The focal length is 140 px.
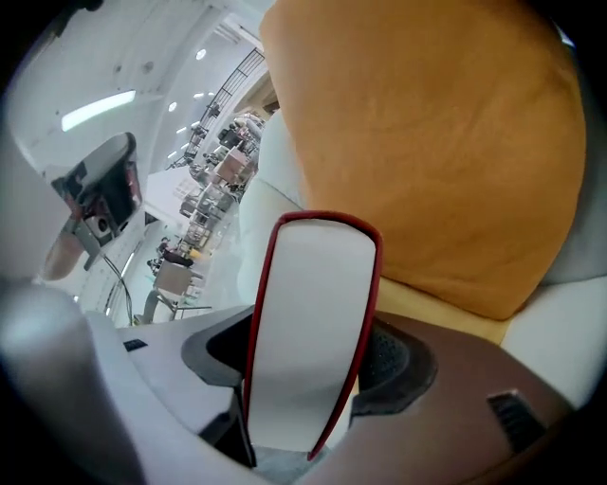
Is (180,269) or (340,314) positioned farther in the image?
(180,269)

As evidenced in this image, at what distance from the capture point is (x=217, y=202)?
11.918 feet

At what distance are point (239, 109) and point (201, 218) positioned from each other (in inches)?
172.24

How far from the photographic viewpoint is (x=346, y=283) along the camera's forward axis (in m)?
0.063

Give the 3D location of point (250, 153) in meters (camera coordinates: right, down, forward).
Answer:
(-1.500, -2.379, 3.610)

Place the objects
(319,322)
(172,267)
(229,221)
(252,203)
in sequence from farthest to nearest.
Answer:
1. (229,221)
2. (172,267)
3. (252,203)
4. (319,322)

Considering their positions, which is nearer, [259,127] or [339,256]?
[339,256]

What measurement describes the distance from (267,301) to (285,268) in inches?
0.71

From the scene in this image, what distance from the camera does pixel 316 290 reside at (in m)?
0.063

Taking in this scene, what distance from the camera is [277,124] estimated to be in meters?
0.277

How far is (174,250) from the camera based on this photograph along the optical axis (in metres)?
4.045

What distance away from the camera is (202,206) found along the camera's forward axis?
149.60 inches

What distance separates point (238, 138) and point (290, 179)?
14.219 feet

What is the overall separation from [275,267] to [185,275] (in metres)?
3.030

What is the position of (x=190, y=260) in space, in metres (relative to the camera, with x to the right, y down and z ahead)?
(-3.909, 0.777, 4.166)

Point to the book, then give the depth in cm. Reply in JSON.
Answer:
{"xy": [309, 323], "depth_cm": 6.0}

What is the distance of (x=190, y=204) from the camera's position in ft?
13.266

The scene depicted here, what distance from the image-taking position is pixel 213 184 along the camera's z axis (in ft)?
11.456
